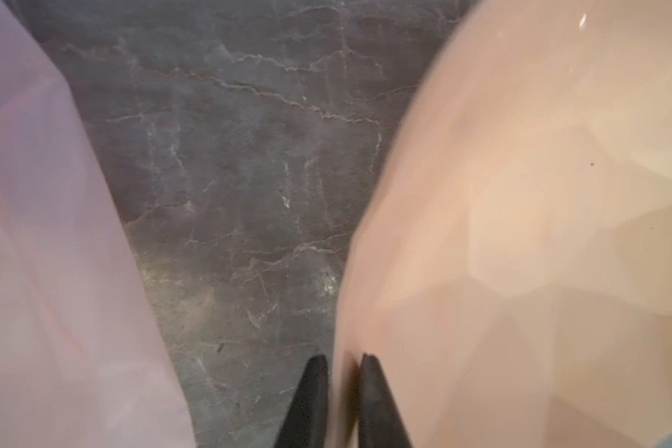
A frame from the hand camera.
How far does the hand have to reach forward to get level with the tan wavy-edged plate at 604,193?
approximately 75 mm
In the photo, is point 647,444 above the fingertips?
no
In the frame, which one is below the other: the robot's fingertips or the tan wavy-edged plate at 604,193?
the robot's fingertips
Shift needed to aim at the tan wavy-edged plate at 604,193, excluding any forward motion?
right 113 mm; up 10 mm
